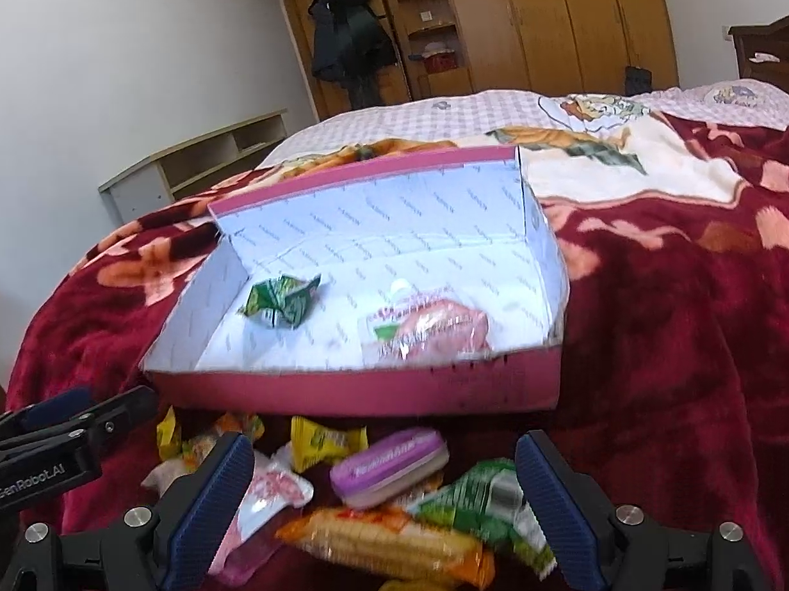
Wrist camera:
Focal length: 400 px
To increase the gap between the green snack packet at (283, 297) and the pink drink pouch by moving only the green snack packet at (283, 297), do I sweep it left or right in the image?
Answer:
Left
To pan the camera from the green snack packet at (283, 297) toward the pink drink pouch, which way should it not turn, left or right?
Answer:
Left
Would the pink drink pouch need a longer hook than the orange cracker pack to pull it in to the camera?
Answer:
Yes
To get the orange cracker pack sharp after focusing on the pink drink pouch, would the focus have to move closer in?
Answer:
Yes
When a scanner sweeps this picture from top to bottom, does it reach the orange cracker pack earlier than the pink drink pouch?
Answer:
No
